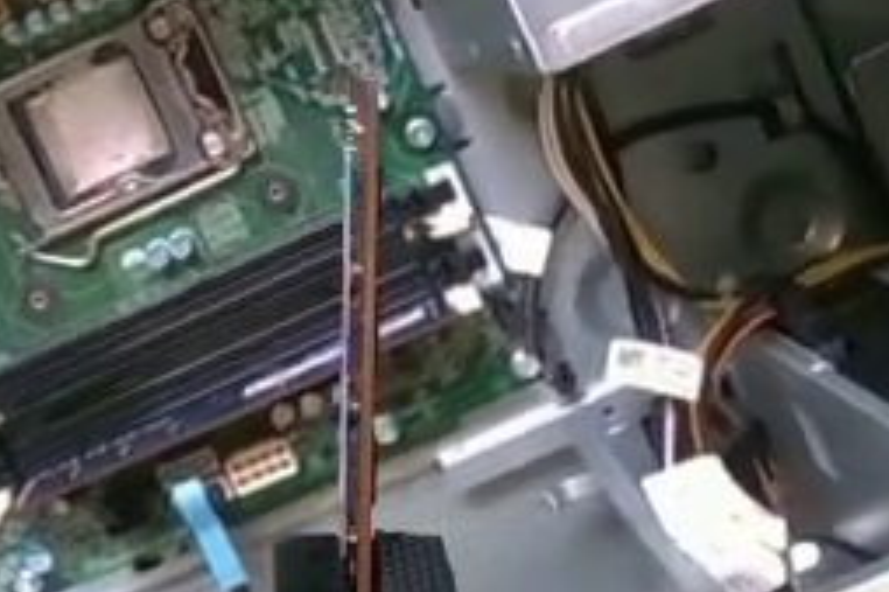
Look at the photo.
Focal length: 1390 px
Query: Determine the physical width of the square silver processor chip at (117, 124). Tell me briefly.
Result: 6.6 centimetres, roughly.
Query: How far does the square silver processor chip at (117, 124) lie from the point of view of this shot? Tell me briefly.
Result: Estimated at 38.6 centimetres.
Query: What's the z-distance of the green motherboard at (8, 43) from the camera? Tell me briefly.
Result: Depth: 38.3 centimetres.
